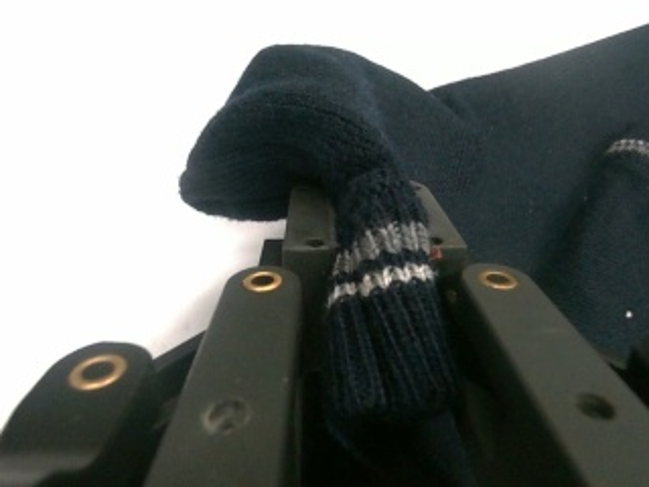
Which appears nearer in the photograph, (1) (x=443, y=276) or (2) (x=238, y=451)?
(2) (x=238, y=451)

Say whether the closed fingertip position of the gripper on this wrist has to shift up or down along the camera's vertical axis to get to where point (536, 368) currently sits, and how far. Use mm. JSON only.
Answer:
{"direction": "down", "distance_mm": 20}

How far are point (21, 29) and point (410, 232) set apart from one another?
0.214m

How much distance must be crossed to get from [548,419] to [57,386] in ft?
0.196

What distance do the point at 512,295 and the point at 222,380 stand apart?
46 millimetres

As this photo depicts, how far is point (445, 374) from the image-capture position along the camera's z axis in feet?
0.241

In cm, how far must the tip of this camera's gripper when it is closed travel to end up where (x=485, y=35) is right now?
18.9

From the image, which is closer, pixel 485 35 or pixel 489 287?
pixel 489 287

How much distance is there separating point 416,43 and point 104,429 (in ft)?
0.750

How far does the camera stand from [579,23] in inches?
10.18

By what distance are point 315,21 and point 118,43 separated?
0.314 feet

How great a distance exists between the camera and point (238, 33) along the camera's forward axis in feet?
0.708

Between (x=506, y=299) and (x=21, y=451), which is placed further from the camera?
(x=506, y=299)

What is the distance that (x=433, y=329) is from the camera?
7.5cm

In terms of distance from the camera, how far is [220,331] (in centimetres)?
6.4

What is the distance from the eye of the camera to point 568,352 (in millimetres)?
58

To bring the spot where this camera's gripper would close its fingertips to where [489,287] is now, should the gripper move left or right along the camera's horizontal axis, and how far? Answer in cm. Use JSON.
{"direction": "right", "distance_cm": 2.1}

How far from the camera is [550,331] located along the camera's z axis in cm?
6.2

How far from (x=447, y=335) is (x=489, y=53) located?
0.668 feet

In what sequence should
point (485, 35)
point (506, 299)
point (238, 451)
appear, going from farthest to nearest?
point (485, 35) → point (506, 299) → point (238, 451)

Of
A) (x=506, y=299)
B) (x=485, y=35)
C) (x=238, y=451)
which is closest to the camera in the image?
(x=238, y=451)

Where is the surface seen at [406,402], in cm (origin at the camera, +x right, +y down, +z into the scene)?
(1.4, 2.6, 7.2)

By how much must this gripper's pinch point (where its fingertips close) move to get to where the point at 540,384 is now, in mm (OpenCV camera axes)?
(19, 22, -55)

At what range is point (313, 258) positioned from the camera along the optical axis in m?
0.084

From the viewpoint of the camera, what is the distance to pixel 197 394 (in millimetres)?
53

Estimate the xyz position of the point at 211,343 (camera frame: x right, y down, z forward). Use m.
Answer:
(-0.016, 0.014, 0.061)

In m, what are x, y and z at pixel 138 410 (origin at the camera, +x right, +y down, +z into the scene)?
(-0.024, 0.021, 0.057)
